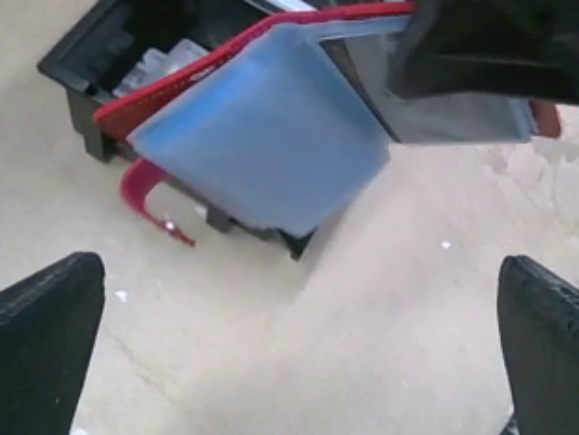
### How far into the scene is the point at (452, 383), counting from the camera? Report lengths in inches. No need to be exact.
The point at (452, 383) has a depth from the camera of 18 in.

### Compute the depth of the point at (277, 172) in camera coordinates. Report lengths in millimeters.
The estimated depth of the point at (277, 172) from the camera is 284 mm.

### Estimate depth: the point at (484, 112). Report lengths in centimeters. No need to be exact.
From the viewpoint of this photo, the point at (484, 112) is 26 cm away.

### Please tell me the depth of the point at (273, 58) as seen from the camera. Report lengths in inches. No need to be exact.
The point at (273, 58) is at a depth of 10 in.

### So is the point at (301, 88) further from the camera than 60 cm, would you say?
no

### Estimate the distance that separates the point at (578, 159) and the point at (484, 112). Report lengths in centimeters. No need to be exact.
The distance of the point at (578, 159) from the point at (484, 112) is about 31 cm.

